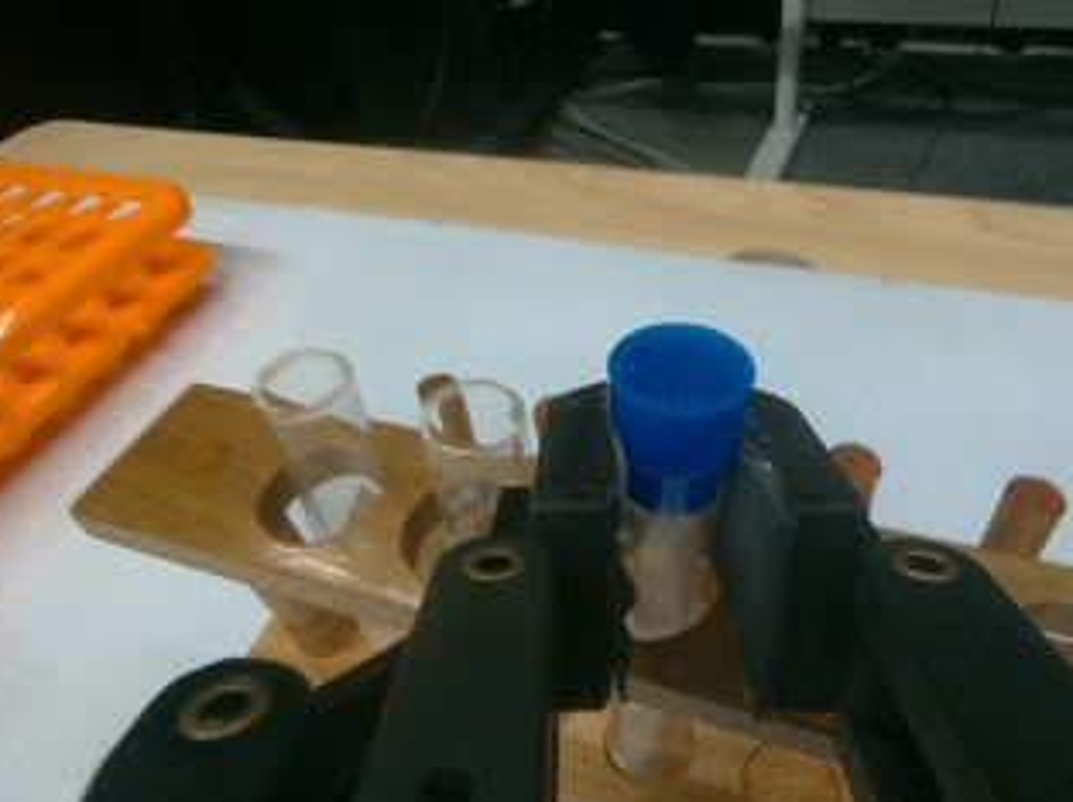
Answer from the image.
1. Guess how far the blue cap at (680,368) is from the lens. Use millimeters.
74 mm from the camera.
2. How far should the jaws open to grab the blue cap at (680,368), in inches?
About 0.5 in, judging by the image.
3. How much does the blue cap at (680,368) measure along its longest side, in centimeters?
About 2.1 cm, I think.
